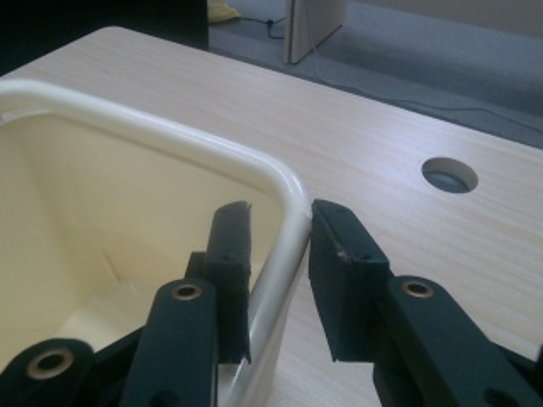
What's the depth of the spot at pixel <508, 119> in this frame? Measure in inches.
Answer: 62.1 in
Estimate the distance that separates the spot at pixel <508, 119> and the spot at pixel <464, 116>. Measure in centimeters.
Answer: 17.0 cm
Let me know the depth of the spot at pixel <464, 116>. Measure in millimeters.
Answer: 1590 mm
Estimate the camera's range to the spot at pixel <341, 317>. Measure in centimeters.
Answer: 7.8 cm
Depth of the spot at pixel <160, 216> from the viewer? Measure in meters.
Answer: 0.194 m
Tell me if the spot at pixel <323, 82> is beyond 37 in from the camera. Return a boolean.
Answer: true
